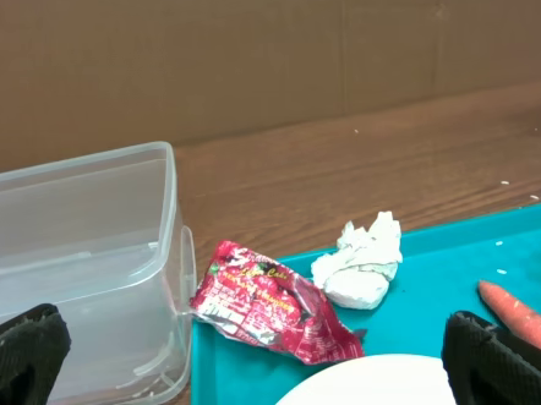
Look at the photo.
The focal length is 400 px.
### If the tissue were moved to the other side of the red wrapper, which way would it travel in the picture, left or right?
left

### To slip past the tissue without contact, should the gripper travel along the left or right part of the frame?
left

